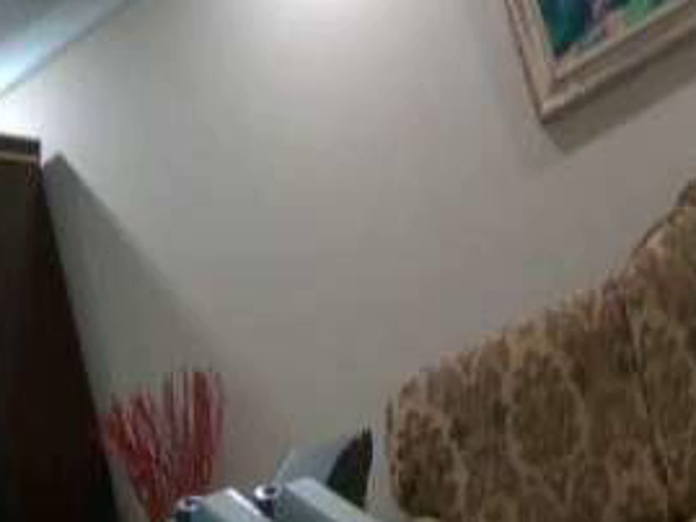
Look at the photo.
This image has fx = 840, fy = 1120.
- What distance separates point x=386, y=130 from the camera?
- I'd estimate 281.2 cm.
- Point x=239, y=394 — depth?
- Roughly 304.6 cm from the viewpoint.
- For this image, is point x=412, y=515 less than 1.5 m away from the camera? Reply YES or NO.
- NO
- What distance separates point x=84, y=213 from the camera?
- Somewhere near 336.8 cm.
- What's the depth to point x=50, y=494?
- 304.9 cm from the camera.
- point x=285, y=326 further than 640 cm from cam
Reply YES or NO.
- NO
